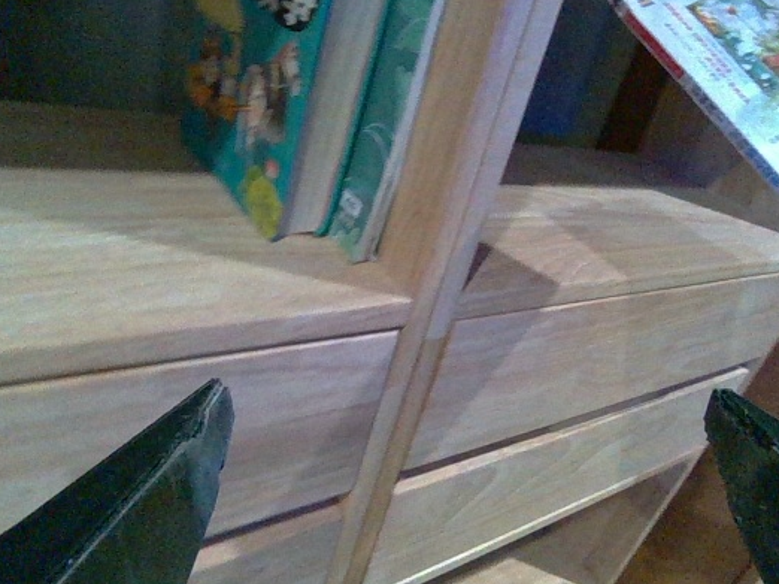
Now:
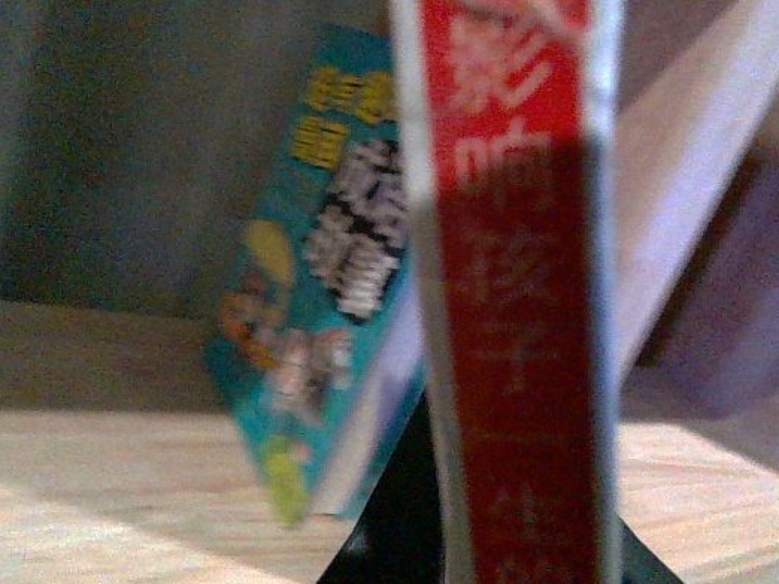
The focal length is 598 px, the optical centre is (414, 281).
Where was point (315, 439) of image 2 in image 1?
[282, 152]
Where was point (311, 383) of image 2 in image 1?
[269, 107]
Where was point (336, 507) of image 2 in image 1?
[313, 223]
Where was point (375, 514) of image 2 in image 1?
on the gripper
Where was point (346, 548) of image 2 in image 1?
on the gripper
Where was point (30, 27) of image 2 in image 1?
out of view
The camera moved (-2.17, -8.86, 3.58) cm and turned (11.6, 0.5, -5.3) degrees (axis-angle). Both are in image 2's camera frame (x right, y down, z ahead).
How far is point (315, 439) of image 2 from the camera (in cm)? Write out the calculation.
Same point in image 1: (282, 152)
Lens distortion: small
With the camera's turn undone = (282, 152) rotated by (-11.6, -0.5, 5.3) degrees = (286, 263)
Shift in y = 263 - 439 = -176 px
Pixels from centre = 263 - 281 = -18 px
Depth = (focal length * move down - pixels from centre * move ahead) / shift = (598 * (-8.86) - (-18) * 3.58) / (-176) = (-5298.28 - (-64.44)) / (-176) = -5233.84 / (-176) = 29.7 cm
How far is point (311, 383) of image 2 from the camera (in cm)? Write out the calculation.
Same point in image 1: (269, 107)
Lens distortion: small
With the camera's turn undone = (269, 107) rotated by (-11.6, -0.5, 5.3) degrees = (280, 220)
Shift in y = 220 - 383 = -163 px
Pixels from centre = 220 - 281 = -61 px
Depth = (focal length * move down - pixels from centre * move ahead) / shift = (598 * (-8.86) - (-61) * 3.58) / (-163) = (-5298.28 - (-218.38)) / (-163) = -5079.9 / (-163) = 31.2 cm
